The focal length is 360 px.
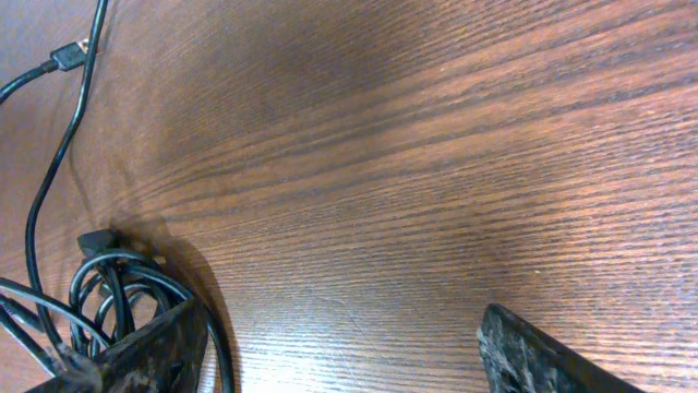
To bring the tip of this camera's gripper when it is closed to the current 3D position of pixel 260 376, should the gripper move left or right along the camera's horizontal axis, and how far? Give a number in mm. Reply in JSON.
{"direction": "left", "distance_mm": 41}

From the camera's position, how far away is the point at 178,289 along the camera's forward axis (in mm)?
195

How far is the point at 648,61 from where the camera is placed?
9.4 centimetres

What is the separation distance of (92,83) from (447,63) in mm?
299

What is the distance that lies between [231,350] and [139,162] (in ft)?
0.477

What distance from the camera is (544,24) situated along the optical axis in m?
0.108

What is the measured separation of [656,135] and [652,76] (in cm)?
1.6

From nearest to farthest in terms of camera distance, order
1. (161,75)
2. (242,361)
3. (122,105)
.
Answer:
(242,361)
(161,75)
(122,105)

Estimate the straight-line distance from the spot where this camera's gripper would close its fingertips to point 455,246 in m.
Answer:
0.049

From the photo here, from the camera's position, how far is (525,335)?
0.075 metres

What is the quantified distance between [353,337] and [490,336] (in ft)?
0.216

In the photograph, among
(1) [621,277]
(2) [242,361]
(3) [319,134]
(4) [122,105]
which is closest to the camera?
(1) [621,277]

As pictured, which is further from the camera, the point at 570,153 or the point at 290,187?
the point at 290,187

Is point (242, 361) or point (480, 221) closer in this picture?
point (480, 221)

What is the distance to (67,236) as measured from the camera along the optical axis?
0.306 metres

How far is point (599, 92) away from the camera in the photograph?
0.100m

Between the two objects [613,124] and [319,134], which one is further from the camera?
[319,134]

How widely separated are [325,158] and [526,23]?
0.287 ft

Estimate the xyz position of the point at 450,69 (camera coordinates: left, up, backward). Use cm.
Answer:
(-3.7, 4.4, -12.4)

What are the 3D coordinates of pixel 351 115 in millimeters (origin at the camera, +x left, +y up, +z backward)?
(-2, 33, -147)

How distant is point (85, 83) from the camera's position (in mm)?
286

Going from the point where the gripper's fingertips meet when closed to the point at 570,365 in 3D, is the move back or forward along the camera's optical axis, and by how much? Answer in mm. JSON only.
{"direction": "back", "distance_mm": 32}

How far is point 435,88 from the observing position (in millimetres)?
127

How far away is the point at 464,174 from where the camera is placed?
0.120 meters

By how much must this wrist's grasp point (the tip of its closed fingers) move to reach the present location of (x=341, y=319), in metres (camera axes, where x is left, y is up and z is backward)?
(0.001, -0.016, -0.051)

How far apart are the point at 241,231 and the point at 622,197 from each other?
0.512 ft

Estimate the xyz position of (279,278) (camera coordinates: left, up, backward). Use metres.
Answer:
(0.031, -0.039, -0.166)
